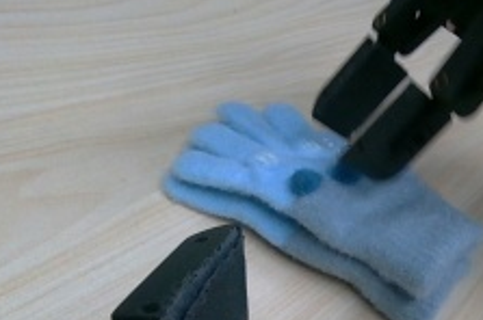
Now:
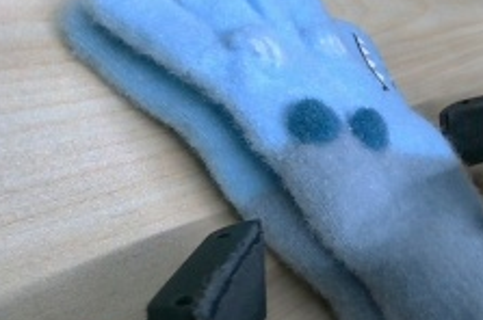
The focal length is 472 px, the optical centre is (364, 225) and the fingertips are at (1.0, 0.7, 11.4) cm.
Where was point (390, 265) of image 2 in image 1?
[372, 244]
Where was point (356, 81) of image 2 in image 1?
[324, 155]
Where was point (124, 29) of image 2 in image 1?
[194, 177]
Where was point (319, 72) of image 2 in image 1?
[302, 156]
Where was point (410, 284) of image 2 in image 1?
[387, 251]
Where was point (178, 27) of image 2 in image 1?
[219, 166]
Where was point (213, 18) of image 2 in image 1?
[236, 155]
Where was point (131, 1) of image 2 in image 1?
[194, 163]
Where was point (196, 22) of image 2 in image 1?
[228, 161]
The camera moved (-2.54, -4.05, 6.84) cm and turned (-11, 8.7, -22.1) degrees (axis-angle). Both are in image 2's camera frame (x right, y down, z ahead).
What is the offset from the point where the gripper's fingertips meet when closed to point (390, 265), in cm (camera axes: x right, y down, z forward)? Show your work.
In image 1: (372, 244)
Lens distortion: small
With the camera's turn undone = (372, 244) rotated by (11, -8.7, 22.1) degrees = (311, 142)
Parallax in y = 142 - 265 = -123 px
Pixels from centre = 142 - 225 = -83 px
Depth = (focal length · move down - pixels from centre · move ahead) / parallax = (472 · (-4.05) - (-83) · 6.84) / (-123) = (-1911.6 - (-567.72)) / (-123) = -1343.88 / (-123) = 10.9 cm
Right of the camera = (x - centre x) · depth / focal length = (390 - 364) · 10.9 / 472 = 0.6 cm
Down from the camera = (y - centre y) · depth / focal length = (265 - 225) · 10.9 / 472 = 0.9 cm
Offset = (right, down, depth) - fingertips = (0.6, 0.9, 10.9) - (1.0, 0.7, 11.4) = (-0.4, 0.2, -0.5) cm
Between the fingers? yes
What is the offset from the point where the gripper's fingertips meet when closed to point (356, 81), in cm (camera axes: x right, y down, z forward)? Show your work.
In image 1: (324, 155)
Lens distortion: small
With the camera's turn undone = (324, 155) rotated by (11, -8.7, 22.1) degrees = (298, 33)
Parallax in x = 298 - 356 = -58 px
Pixels from centre = 298 - 364 = -66 px
Depth = (focal length · move right - pixels from centre · move ahead) / parallax = (472 · (-2.54) - (-66) · 6.84) / (-58) = (-1198.88 - (-451.44)) / (-58) = -747.44 / (-58) = 12.9 cm
Right of the camera = (x - centre x) · depth / focal length = (356 - 364) · 12.9 / 472 = -0.2 cm
Down from the camera = (y - centre y) · depth / focal length = (81 - 225) · 12.9 / 472 = -3.9 cm
Offset = (right, down, depth) - fingertips = (-0.2, -3.9, 12.9) - (1.0, 0.7, 11.4) = (-1.2, -4.6, 1.5) cm
Between the fingers? no
